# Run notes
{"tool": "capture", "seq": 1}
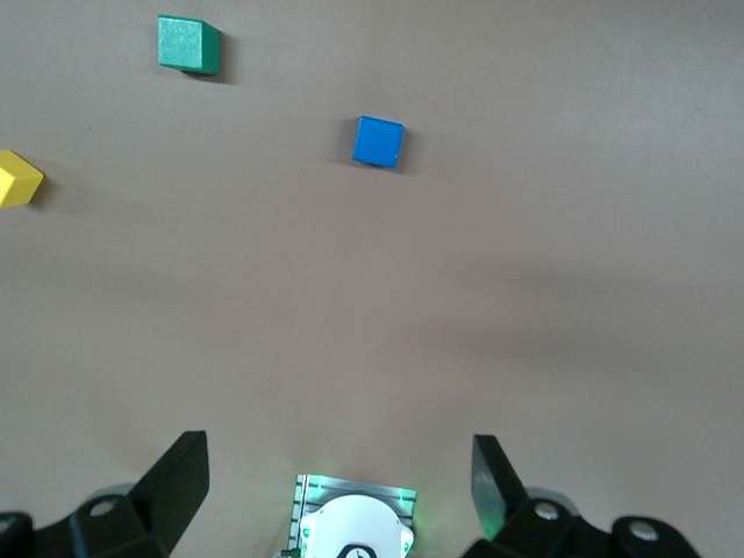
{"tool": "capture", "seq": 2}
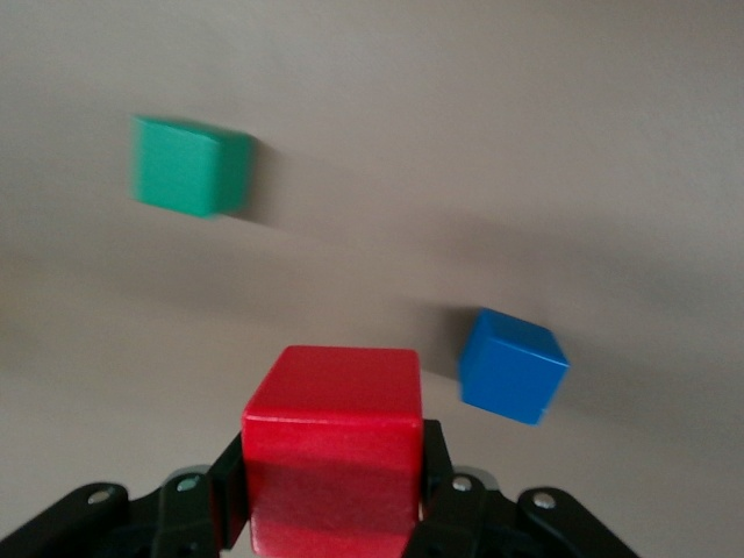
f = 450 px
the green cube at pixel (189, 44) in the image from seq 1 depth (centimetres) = 48
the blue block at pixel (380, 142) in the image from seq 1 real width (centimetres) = 5
